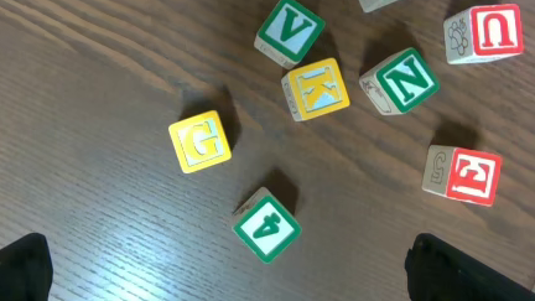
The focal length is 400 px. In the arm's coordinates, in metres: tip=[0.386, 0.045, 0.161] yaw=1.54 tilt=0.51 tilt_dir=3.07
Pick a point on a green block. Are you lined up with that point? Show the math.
Green block: at (405, 77)
Going straight down, the gripper lands at: (218, 182)
Offset right in the image ≈ 0.109 m
Offset up in the image ≈ 0.065 m
Image right, in the arm's axes = (cos(yaw), sin(yaw)) = (cos(1.54), sin(1.54)) = (0.031, 1.000)
Image up, in the arm's axes = (-sin(yaw), cos(yaw)) = (-1.000, 0.031)
Move = offset right · image right + offset up · image up = 0.109 · (0.031, 1.000) + 0.065 · (-1.000, 0.031) = (-0.062, 0.111) m
Target = tip + move = (0.386, 0.045) + (-0.062, 0.111) = (0.324, 0.156) m
Distance to move = √((-0.062)² + 0.111²) = 0.127 m
Lined up (within 0.02 m)? 0.127 ≥ 0.02, so no
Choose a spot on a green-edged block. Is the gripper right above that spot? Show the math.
Green-edged block: at (268, 231)
Going straight down, the gripper lands at: (218, 182)
Offset right in the image ≈ 0.030 m
Offset up in the image ≈ -0.024 m
Image right, in the arm's axes = (cos(yaw), sin(yaw)) = (cos(1.54), sin(1.54)) = (0.031, 1.000)
Image up, in the arm's axes = (-sin(yaw), cos(yaw)) = (-1.000, 0.031)
Move = offset right · image right + offset up · image up = 0.030 · (0.031, 1.000) + (-0.024) · (-1.000, 0.031) = (0.025, 0.029) m
Target = tip + move = (0.386, 0.045) + (0.025, 0.029) = (0.411, 0.074) m
Distance to move = √(0.025² + 0.029²) = 0.038 m
Lined up (within 0.02 m)? 0.038 ≥ 0.02, so no
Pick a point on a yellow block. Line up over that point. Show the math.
Yellow block: at (200, 140)
Going straight down, the gripper lands at: (218, 182)
Offset right in the image ≈ -0.011 m
Offset up in the image ≈ 0.028 m
Image right, in the arm's axes = (cos(yaw), sin(yaw)) = (cos(1.54), sin(1.54)) = (0.031, 1.000)
Image up, in the arm's axes = (-sin(yaw), cos(yaw)) = (-1.000, 0.031)
Move = offset right · image right + offset up · image up = -0.011 · (0.031, 1.000) + 0.028 · (-1.000, 0.031) = (-0.028, -0.010) m
Target = tip + move = (0.386, 0.045) + (-0.028, -0.010) = (0.358, 0.035) m
Distance to move = √((-0.028)² + (-0.010)²) = 0.030 m
Lined up already (within 0.02 m)? 0.030 ≥ 0.02, so no
